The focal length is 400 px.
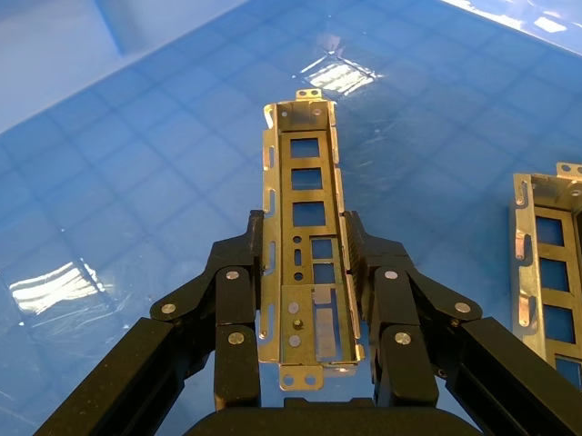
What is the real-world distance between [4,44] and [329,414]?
25.1 cm

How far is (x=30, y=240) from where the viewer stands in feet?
0.612

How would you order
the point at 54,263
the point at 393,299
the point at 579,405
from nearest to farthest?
1. the point at 579,405
2. the point at 393,299
3. the point at 54,263

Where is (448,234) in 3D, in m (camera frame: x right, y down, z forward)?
(0.071, 0.008, 0.179)

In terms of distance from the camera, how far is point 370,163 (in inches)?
8.09

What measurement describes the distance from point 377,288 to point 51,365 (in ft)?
0.430

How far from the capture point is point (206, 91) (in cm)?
24.3

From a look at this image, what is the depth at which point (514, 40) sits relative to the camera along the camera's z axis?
0.848 feet

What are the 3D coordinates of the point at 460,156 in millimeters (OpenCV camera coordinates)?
(87, -31, 204)

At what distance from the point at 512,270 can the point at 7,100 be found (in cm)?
27.5

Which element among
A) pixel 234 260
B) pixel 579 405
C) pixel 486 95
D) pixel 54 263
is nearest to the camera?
pixel 579 405

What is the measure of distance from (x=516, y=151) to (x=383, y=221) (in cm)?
8.3

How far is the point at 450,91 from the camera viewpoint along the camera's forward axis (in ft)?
0.767

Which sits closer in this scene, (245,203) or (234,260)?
(234,260)

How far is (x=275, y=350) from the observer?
0.133 metres

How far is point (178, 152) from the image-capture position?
215mm

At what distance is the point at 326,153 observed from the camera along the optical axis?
0.198 m

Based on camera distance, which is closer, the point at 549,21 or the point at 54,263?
the point at 54,263

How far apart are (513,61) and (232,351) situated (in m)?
0.252

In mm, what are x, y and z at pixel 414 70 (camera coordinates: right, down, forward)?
(76, -91, 246)

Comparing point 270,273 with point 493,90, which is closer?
point 270,273

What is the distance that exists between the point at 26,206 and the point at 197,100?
0.362 ft

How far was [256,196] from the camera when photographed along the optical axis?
0.640ft
